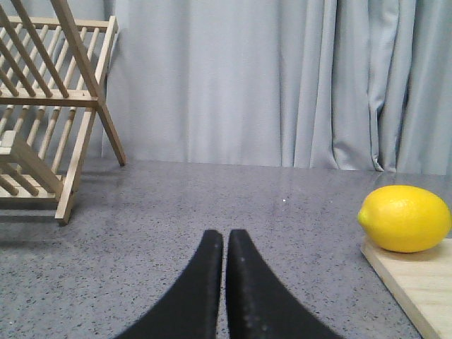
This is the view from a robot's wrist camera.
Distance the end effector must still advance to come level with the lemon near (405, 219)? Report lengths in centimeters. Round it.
18

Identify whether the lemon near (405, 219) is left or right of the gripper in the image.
right

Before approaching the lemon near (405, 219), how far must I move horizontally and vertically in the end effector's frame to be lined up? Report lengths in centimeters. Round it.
right by 16, down by 9

